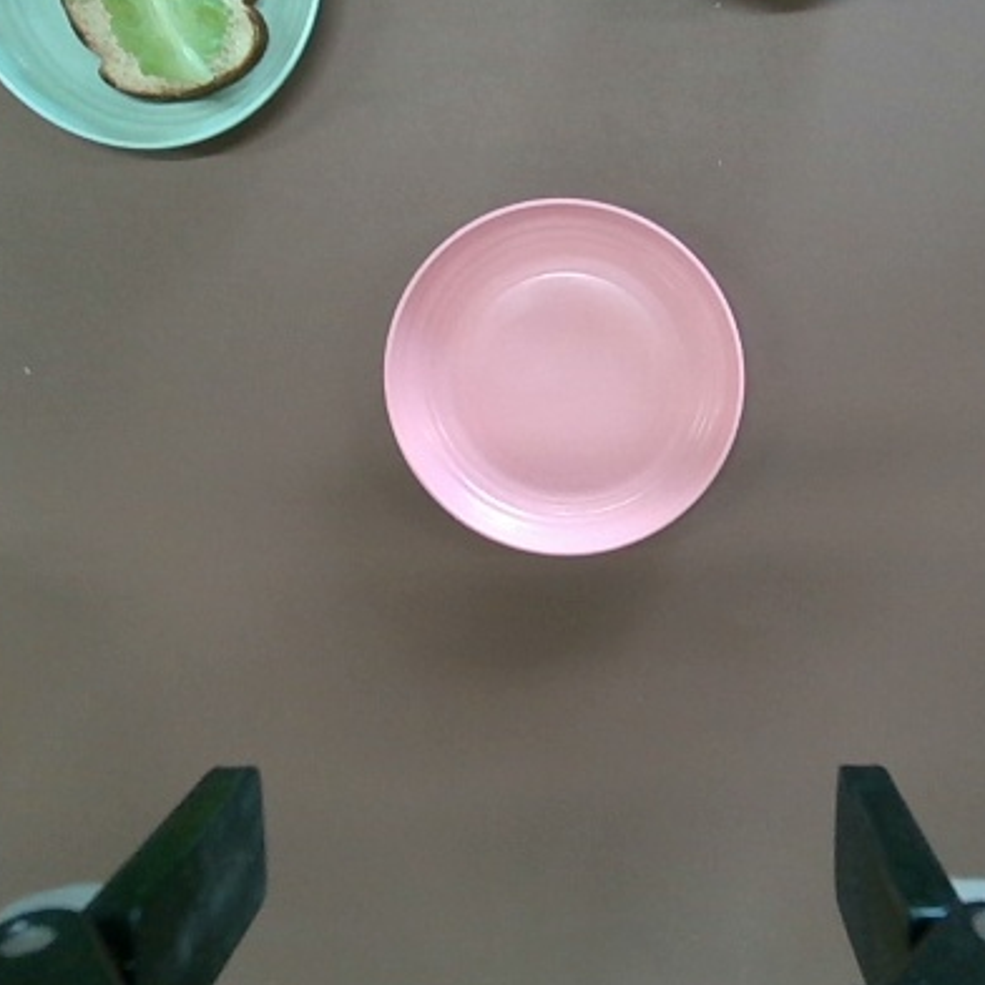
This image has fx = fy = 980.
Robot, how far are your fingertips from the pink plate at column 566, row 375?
40.2 centimeters
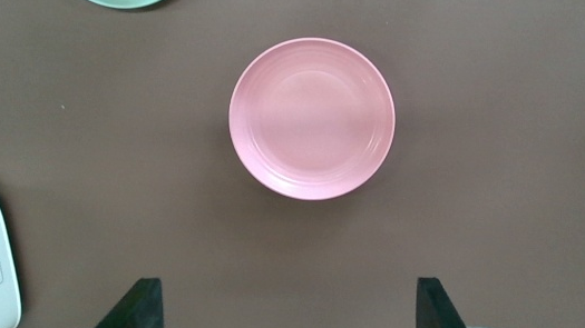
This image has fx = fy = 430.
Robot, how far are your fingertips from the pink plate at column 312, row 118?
37.9 centimeters
